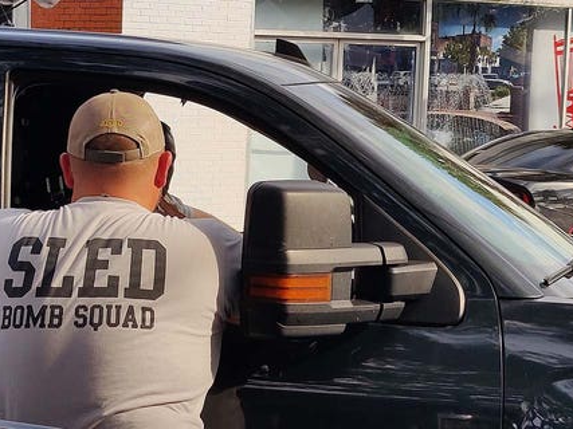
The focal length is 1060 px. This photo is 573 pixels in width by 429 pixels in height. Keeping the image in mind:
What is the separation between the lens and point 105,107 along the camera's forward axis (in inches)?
88.6

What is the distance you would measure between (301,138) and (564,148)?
309 inches

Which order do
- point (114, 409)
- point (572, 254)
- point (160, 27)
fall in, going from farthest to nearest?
1. point (160, 27)
2. point (572, 254)
3. point (114, 409)

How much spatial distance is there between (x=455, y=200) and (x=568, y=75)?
12863mm

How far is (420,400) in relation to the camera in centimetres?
227

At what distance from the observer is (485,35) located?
14.4 metres

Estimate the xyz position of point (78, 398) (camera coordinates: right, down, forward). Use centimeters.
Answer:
(-42, 37, 215)

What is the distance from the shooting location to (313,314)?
214cm

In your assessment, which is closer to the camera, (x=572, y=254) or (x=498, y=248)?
(x=498, y=248)

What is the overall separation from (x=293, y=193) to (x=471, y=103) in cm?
1254

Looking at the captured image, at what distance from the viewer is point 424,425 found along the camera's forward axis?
2.26m

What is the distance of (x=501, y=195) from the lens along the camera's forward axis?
302cm

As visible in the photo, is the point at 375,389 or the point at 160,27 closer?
the point at 375,389

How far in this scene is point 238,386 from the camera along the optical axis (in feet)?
7.70

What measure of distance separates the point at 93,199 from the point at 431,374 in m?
0.82

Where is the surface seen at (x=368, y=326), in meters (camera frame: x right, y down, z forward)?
(0.18, 0.24, 2.30)

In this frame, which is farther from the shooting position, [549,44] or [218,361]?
[549,44]

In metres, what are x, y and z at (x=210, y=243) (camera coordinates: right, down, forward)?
(-0.16, 0.06, 2.27)

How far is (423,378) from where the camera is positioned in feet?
7.46

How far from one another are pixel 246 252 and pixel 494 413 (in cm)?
63

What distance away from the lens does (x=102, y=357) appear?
215cm

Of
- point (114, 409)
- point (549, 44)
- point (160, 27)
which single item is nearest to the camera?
point (114, 409)

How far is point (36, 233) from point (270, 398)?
0.62 m
